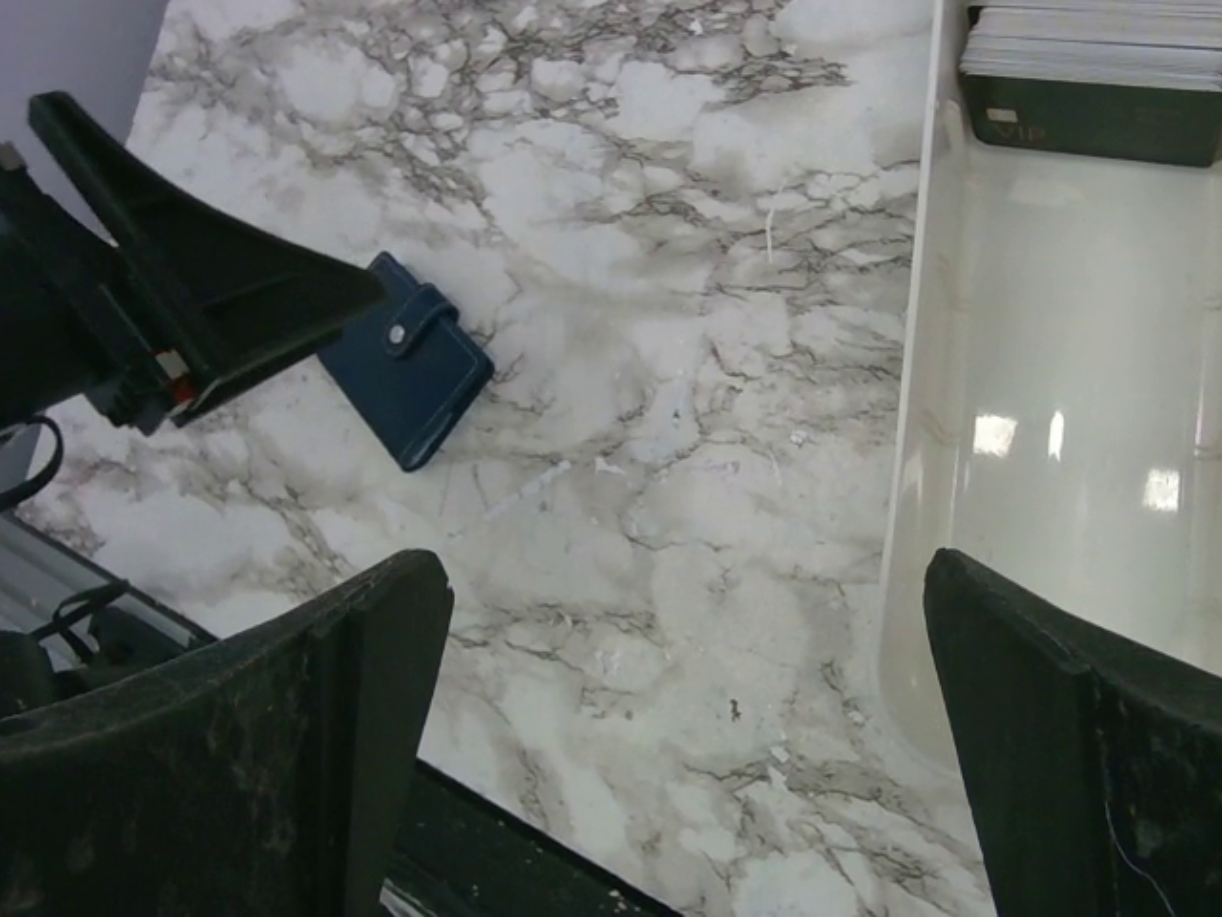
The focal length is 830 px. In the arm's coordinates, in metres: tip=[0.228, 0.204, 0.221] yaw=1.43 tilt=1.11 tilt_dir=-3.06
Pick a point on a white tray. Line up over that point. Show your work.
White tray: pixel (1085, 295)
Where the gripper would land: (915, 593)
Offset right in the image ≈ 0.073 m
Offset up in the image ≈ 0.112 m
Image right, in the arm's axes = (cos(yaw), sin(yaw)) = (cos(1.43), sin(1.43)) = (0.140, 0.990)
Image up, in the arm's axes = (-sin(yaw), cos(yaw)) = (-0.990, 0.140)
Move = offset right * image right + offset up * image up = 0.073 * (0.140, 0.990) + 0.112 * (-0.990, 0.140) = (-0.101, 0.088) m
Target = tip + move = (0.228, 0.204) + (-0.101, 0.088) = (0.127, 0.292) m
Distance to move = sqrt((-0.101)^2 + 0.088^2) = 0.134 m
Lined up already (within 0.02 m)? 0.134 >= 0.02, so no
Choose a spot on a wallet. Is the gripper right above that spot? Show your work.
Wallet: pixel (411, 371)
Where the gripper would land: (915, 593)
Offset right in the image ≈ -0.257 m
Offset up in the image ≈ 0.123 m
Image right, in the arm's axes = (cos(yaw), sin(yaw)) = (cos(1.43), sin(1.43)) = (0.140, 0.990)
Image up, in the arm's axes = (-sin(yaw), cos(yaw)) = (-0.990, 0.140)
Move = offset right * image right + offset up * image up = -0.257 * (0.140, 0.990) + 0.123 * (-0.990, 0.140) = (-0.158, -0.237) m
Target = tip + move = (0.228, 0.204) + (-0.158, -0.237) = (0.070, -0.033) m
Distance to move = sqrt((-0.158)^2 + (-0.237)^2) = 0.285 m
Lined up (within 0.02 m)? 0.285 >= 0.02, so no
